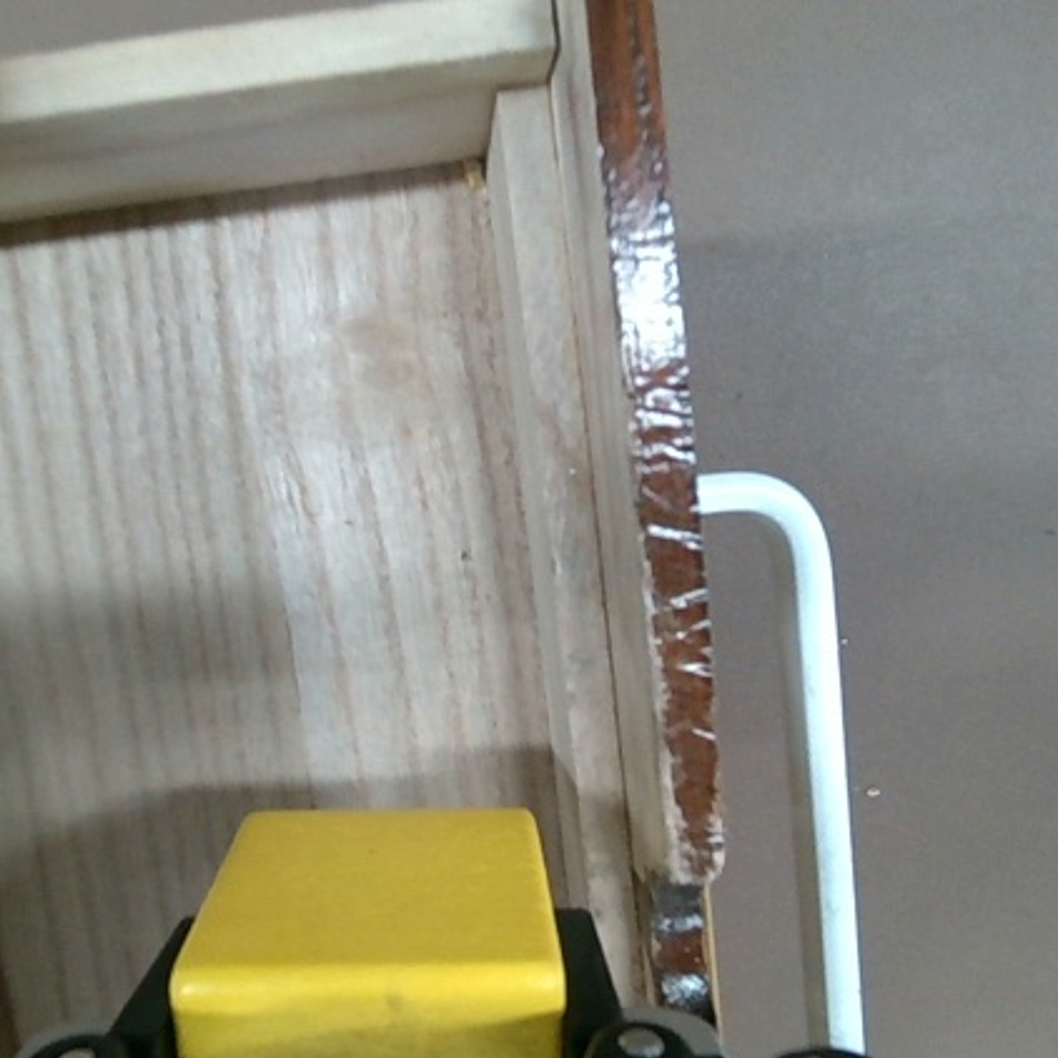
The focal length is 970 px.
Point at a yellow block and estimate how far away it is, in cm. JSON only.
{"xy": [367, 989], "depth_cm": 12.2}
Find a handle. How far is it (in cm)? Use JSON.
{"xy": [818, 750], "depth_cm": 18.5}
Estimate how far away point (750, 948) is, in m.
0.347
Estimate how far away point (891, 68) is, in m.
0.301
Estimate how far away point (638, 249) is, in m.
0.133
